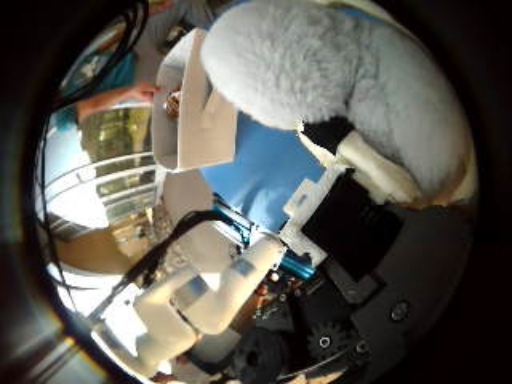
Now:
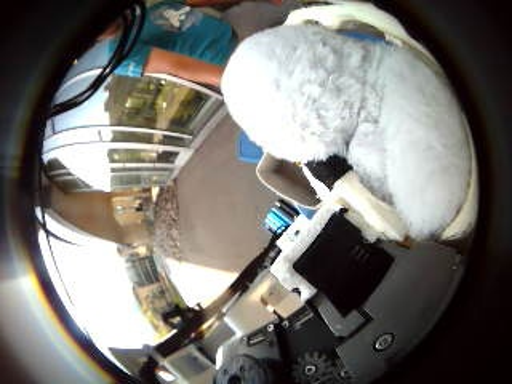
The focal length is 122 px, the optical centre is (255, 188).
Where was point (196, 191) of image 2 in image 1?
[182, 202]
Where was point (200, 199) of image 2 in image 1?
[188, 209]
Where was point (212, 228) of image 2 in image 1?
[205, 234]
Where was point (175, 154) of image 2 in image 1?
[153, 172]
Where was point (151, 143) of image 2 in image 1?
[131, 168]
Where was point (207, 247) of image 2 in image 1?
[207, 254]
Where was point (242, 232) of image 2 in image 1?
hidden
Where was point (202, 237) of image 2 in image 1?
[200, 246]
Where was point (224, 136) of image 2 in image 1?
hidden
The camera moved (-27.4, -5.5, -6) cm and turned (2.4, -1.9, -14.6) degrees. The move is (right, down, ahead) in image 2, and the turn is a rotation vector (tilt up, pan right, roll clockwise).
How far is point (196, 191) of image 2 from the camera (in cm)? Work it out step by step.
In image 1: (182, 202)
Lens distortion: too large to triangulate
Depth ≈ 278.3 cm
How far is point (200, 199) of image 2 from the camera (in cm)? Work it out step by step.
In image 1: (188, 209)
Lens distortion: too large to triangulate
Depth ≈ 263.7 cm
